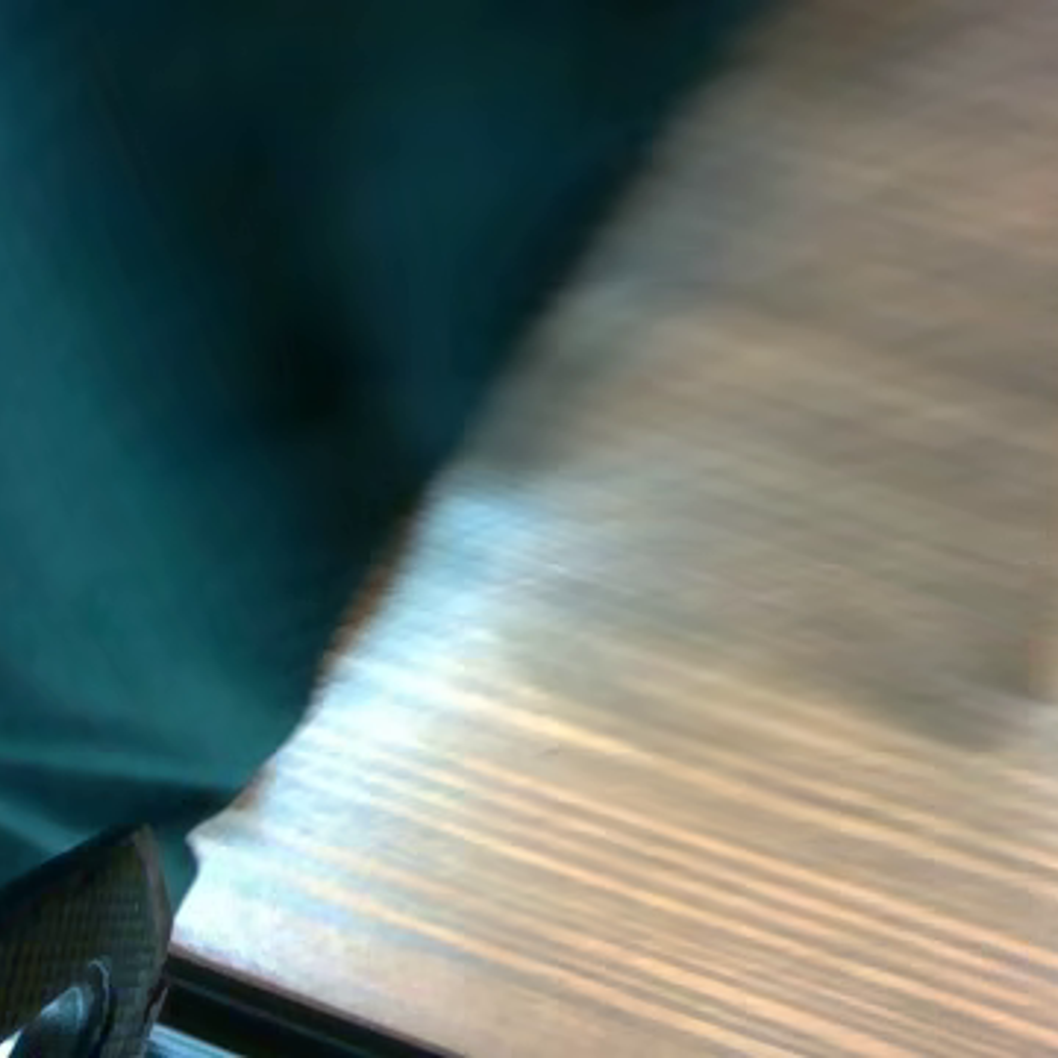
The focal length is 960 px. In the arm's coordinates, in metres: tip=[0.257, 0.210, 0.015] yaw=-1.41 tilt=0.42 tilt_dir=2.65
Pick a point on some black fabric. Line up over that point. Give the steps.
Black fabric: pixel (145, 248)
Where the gripper would land: (704, 660)
Gap right in the picture ≈ -0.059 m
Gap up in the picture ≈ 0.046 m
Picture right, in the arm's axes = (cos(yaw), sin(yaw)) = (cos(-1.41), sin(-1.41)) = (0.160, -0.987)
Picture up, in the arm's axes = (-sin(yaw), cos(yaw)) = (0.987, 0.160)
Move = gap right × picture right + gap up × picture up = -0.059 × (0.160, -0.987) + 0.046 × (0.987, 0.160) = (0.036, 0.066) m
Target = tip + move = (0.257, 0.210) + (0.036, 0.066) = (0.293, 0.276) m
Distance to move = √(0.036² + 0.066²) = 0.075 m
Lined up already (within 0.02 m)? 0.075 ≥ 0.02, so no
